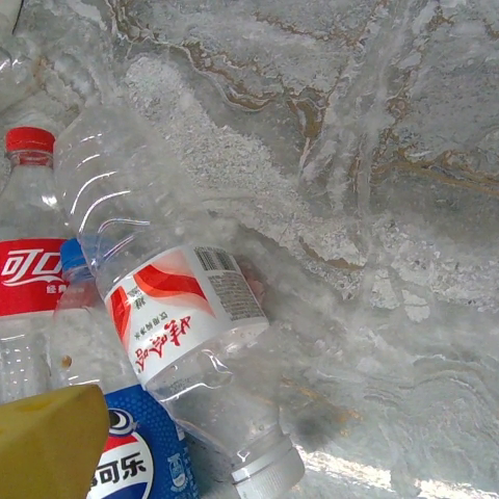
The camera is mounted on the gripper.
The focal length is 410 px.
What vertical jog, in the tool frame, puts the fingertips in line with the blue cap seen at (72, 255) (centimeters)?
Down by 3.4 cm.

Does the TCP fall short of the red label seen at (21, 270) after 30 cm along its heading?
No.

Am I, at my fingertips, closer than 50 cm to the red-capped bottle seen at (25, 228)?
Yes.

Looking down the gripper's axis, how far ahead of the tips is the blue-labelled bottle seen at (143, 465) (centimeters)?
6.8 cm.

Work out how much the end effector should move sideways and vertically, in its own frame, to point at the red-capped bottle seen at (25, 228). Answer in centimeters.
Left by 18.0 cm and down by 2.7 cm.

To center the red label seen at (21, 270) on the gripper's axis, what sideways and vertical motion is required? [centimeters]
Left by 16.9 cm and down by 4.3 cm.

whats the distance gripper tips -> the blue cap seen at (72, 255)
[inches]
8.1 in.

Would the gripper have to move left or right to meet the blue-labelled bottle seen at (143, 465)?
Left.

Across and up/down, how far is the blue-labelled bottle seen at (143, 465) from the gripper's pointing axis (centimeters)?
Left by 8.0 cm and down by 11.3 cm.

